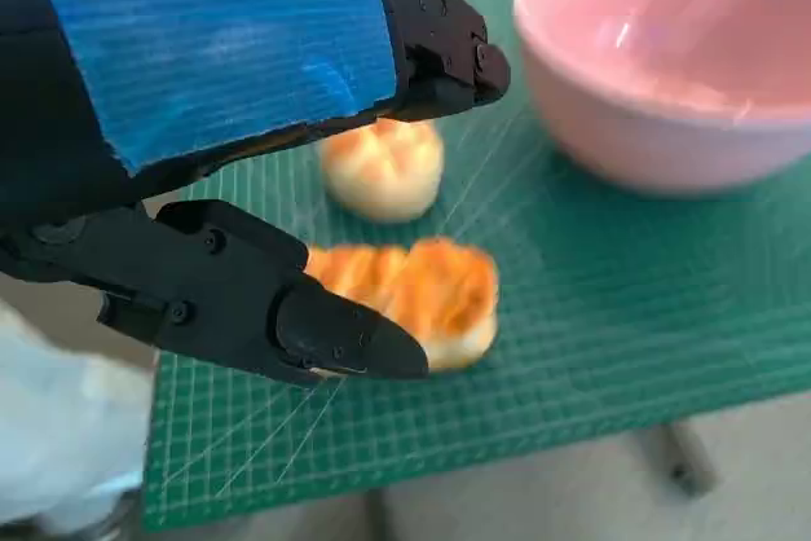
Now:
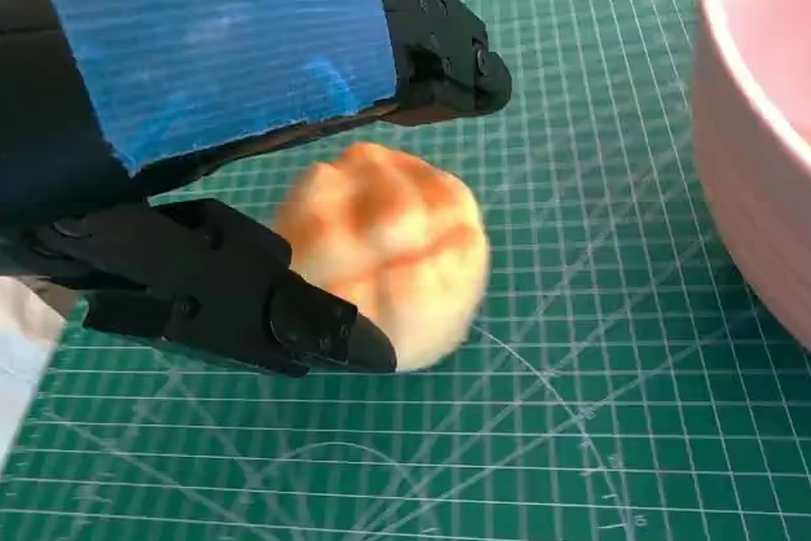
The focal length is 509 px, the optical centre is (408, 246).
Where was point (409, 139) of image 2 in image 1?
hidden
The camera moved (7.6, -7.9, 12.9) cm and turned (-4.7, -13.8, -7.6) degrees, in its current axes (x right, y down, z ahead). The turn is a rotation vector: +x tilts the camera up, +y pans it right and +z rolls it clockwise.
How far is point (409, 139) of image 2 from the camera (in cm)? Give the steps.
In image 1: hidden, so can't triangulate
Depth by eye ≈ 23.3 cm
